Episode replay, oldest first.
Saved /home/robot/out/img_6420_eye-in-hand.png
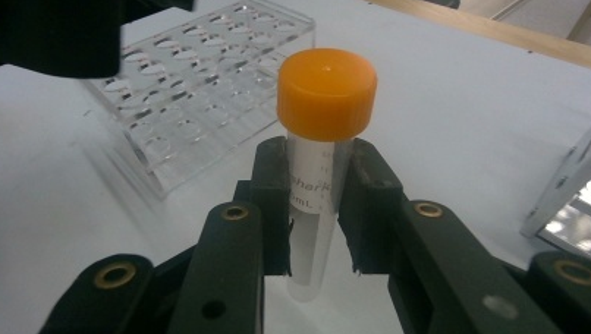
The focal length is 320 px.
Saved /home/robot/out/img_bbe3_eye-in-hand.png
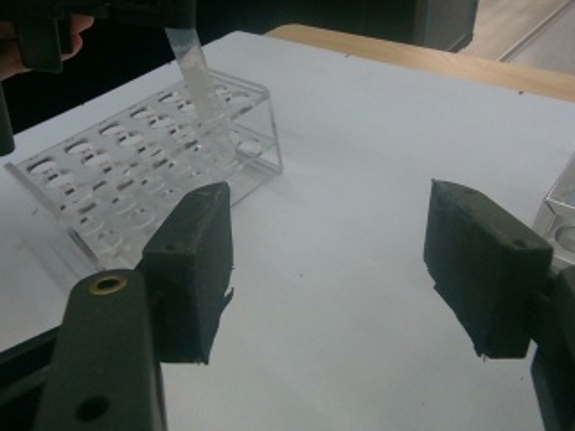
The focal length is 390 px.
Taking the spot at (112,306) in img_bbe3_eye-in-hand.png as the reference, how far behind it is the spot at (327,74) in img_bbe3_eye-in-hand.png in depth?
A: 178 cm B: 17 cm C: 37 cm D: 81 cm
C: 37 cm

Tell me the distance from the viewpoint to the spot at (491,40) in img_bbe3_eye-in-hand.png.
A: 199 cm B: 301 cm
A: 199 cm

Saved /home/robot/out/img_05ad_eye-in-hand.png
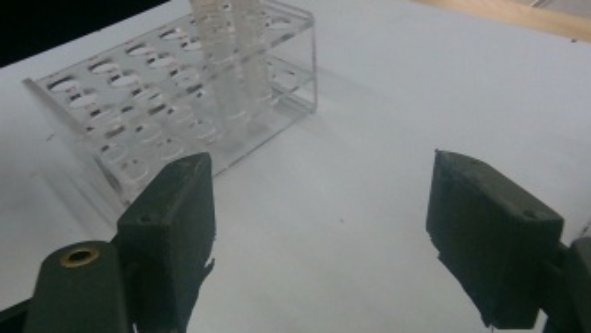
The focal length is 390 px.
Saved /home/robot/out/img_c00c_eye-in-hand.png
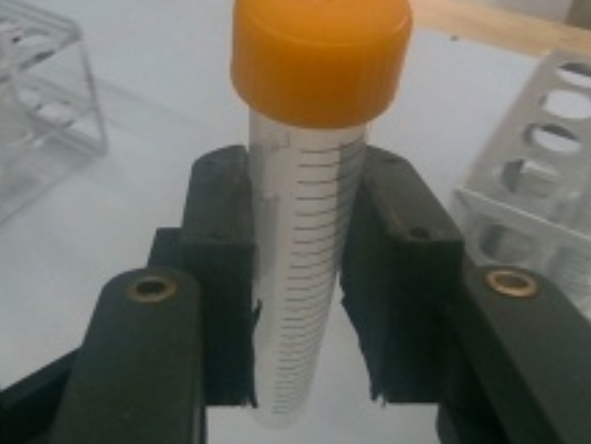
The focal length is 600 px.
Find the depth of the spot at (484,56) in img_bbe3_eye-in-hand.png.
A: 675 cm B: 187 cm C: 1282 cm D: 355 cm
B: 187 cm

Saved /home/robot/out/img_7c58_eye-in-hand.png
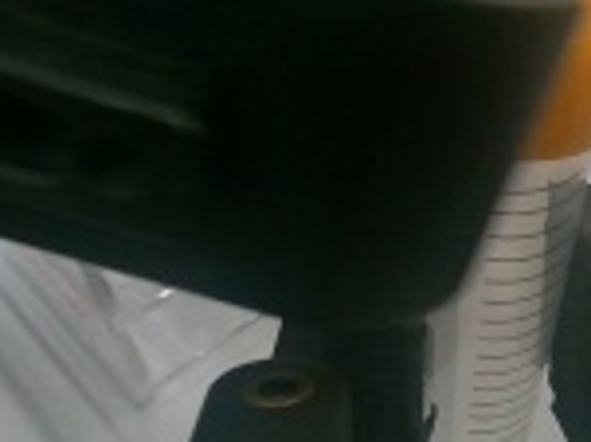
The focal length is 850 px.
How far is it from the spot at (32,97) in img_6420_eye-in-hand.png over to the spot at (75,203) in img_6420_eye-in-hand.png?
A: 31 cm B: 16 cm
B: 16 cm

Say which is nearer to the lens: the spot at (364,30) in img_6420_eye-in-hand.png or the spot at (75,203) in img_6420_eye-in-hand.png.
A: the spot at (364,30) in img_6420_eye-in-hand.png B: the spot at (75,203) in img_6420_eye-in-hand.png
B: the spot at (75,203) in img_6420_eye-in-hand.png

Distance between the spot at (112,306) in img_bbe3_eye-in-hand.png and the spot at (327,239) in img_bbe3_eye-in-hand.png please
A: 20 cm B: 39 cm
A: 20 cm

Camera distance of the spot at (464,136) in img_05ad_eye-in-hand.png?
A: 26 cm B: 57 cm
A: 26 cm

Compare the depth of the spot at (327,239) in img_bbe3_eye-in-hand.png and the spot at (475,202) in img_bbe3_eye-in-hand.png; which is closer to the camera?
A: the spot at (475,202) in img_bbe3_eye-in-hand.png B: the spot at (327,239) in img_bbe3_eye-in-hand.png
A: the spot at (475,202) in img_bbe3_eye-in-hand.png

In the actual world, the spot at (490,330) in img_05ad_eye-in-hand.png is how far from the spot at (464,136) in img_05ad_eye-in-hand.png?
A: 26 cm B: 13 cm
B: 13 cm

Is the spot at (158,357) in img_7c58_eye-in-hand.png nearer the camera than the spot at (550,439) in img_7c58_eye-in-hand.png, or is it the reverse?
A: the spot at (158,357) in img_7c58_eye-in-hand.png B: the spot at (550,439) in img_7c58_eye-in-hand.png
B: the spot at (550,439) in img_7c58_eye-in-hand.png

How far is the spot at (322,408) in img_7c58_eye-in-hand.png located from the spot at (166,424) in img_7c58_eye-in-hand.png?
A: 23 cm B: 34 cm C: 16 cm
C: 16 cm

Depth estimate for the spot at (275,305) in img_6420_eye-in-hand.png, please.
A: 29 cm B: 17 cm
B: 17 cm

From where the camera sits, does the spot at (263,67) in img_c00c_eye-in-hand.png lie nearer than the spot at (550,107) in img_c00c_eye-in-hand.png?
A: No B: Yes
B: Yes

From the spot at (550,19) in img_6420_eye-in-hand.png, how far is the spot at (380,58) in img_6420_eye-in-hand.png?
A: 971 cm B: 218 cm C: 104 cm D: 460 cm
B: 218 cm

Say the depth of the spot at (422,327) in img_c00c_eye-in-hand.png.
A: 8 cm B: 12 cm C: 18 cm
A: 8 cm

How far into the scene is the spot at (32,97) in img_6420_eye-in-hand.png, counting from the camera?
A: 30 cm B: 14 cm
A: 30 cm

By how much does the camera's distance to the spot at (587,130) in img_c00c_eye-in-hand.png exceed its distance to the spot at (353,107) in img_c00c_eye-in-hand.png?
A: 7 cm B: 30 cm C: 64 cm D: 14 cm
D: 14 cm

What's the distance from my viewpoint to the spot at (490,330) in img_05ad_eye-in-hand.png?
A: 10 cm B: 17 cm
B: 17 cm

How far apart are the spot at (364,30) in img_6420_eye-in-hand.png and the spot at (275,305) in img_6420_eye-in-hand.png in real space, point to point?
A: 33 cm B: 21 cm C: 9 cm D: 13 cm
A: 33 cm

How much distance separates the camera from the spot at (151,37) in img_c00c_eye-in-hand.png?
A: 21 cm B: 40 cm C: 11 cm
B: 40 cm

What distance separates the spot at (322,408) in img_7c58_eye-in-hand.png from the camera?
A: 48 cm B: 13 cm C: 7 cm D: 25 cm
C: 7 cm

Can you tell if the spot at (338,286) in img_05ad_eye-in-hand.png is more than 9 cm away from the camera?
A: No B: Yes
B: Yes

